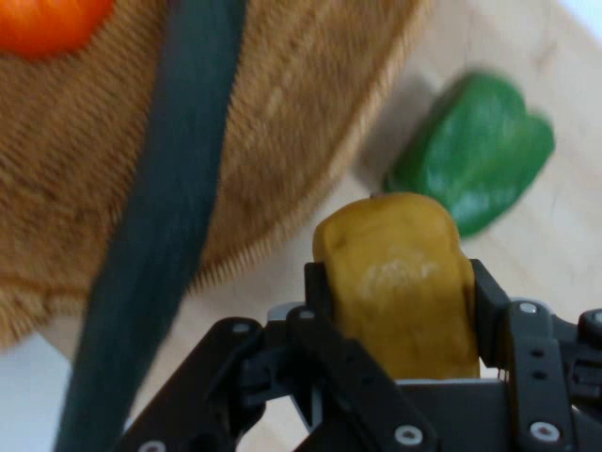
Input: What's the camera's distance to point column 290, row 241?
Output: Approximately 32.3 cm.
Input: What's the depth to point column 539, row 245?
Output: Approximately 34.3 cm.
Input: i need the depth for the yellow pepper at pixel column 401, row 282
Output: Approximately 17.0 cm.
Input: So is point column 240, row 189 further from the camera than 17 cm, would you say?
Output: Yes.
Input: which one is more distant point column 134, row 23 or point column 350, row 424
Output: Point column 134, row 23.
